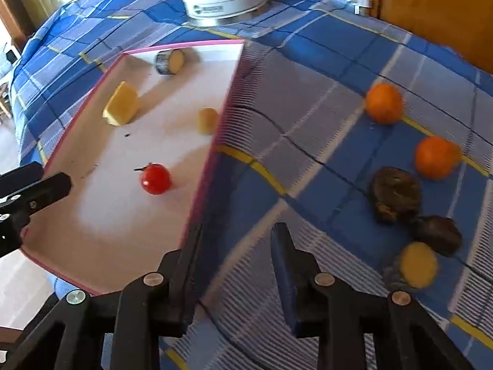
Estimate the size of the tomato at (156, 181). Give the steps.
Actual size ~ 2.7 cm
Opposite edges: (148, 163), (162, 194)
Size in the image = sqrt((162 - 148)**2 + (194 - 163)**2) = 34 px
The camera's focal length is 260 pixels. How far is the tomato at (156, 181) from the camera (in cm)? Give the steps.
Distance = focal length * actual size / size in the image = 260 * 2.7 / 34 = 20.6 cm
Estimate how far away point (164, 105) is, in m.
0.28
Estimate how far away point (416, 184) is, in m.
0.17
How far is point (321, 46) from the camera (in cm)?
30.9
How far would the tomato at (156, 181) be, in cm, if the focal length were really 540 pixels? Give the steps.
Distance = focal length * actual size / size in the image = 540 * 2.7 / 34 = 42.9 cm
